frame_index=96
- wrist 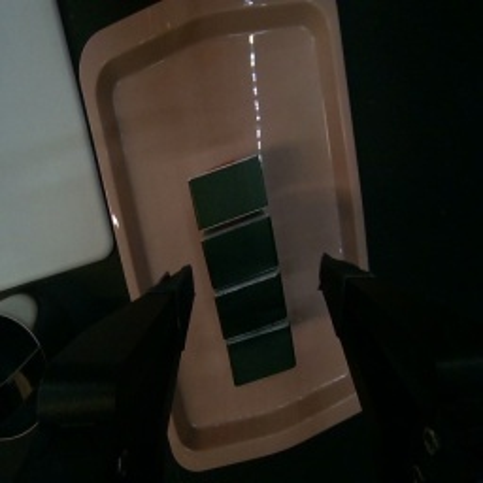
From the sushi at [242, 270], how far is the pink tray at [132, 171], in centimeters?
About 8.7 cm, straight-line.
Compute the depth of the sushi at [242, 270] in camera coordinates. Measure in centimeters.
Maybe 15.5 cm.
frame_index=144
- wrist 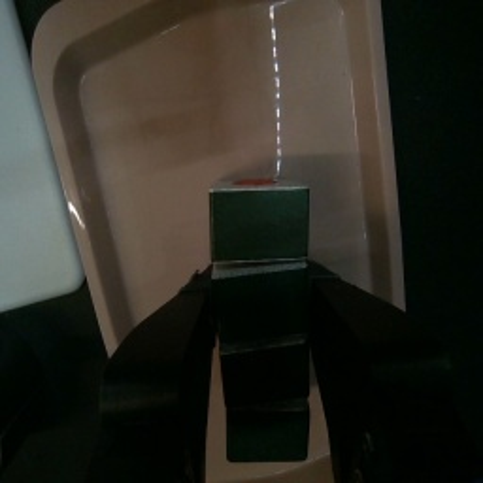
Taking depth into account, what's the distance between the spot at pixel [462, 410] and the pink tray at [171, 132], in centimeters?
About 21.2 cm.
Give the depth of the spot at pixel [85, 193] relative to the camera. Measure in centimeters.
14.6 cm from the camera.
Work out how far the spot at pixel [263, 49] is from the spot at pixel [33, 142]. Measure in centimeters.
Just about 11.7 cm.
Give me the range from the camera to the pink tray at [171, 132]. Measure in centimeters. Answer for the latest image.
Close to 14.6 cm.
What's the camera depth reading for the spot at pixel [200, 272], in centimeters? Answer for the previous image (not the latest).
I'd estimate 19.8 cm.
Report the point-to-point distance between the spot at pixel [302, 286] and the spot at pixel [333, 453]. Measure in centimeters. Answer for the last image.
approx 4.6 cm
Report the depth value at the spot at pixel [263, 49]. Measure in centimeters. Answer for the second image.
14.1 cm, roughly.
